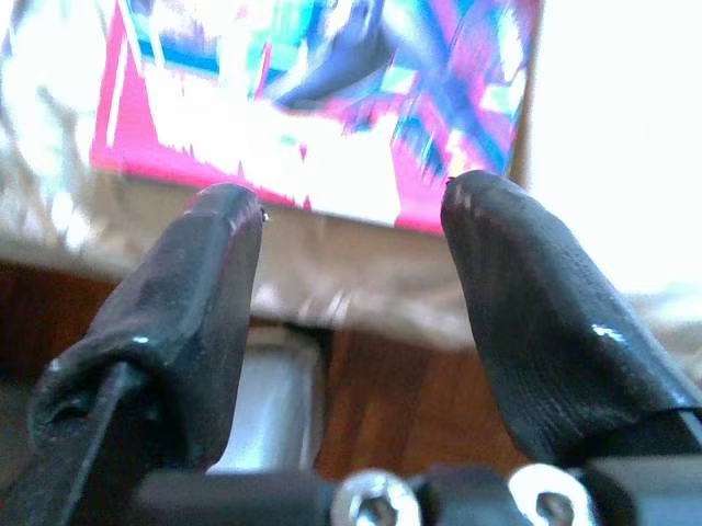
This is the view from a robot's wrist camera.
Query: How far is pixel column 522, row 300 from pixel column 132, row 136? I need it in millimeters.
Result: 215
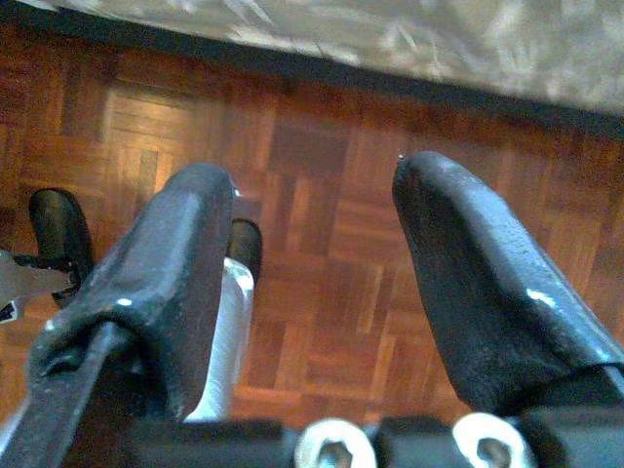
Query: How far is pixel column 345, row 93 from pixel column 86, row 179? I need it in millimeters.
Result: 444
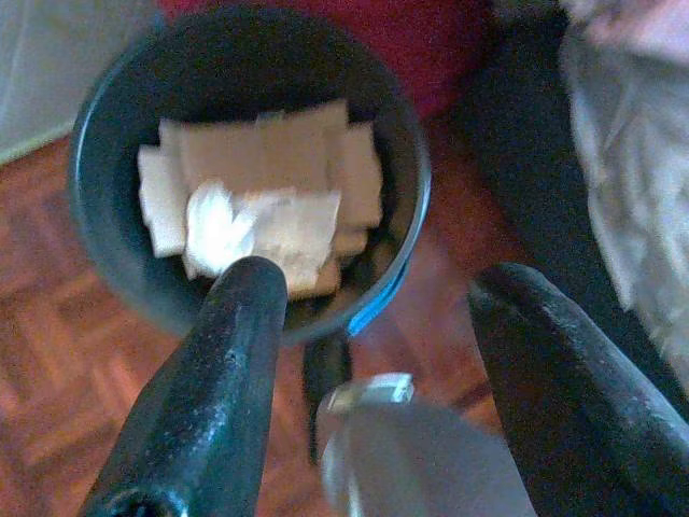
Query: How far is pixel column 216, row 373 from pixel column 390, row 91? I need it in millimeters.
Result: 392
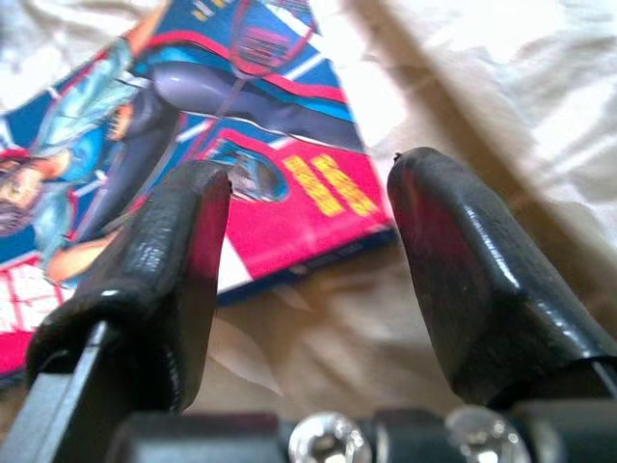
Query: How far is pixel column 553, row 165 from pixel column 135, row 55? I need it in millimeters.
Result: 194
